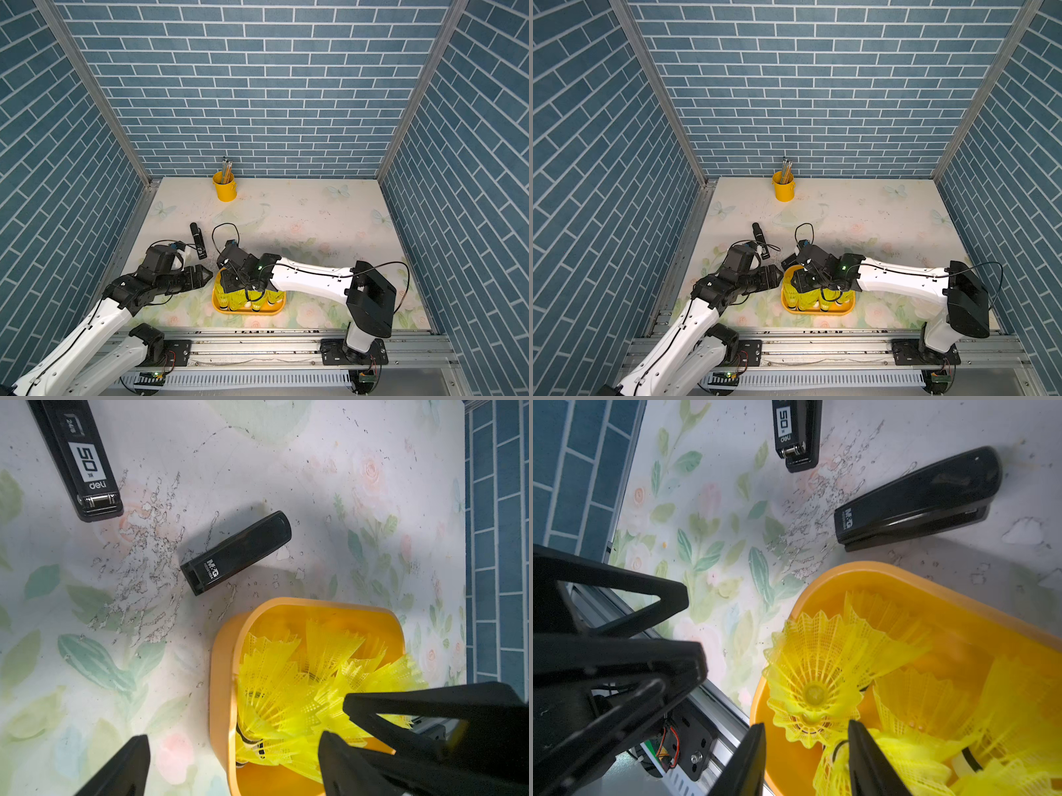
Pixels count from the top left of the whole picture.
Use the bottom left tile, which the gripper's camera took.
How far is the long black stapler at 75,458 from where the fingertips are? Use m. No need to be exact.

about 0.17m

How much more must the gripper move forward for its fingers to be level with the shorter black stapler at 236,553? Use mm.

about 125mm

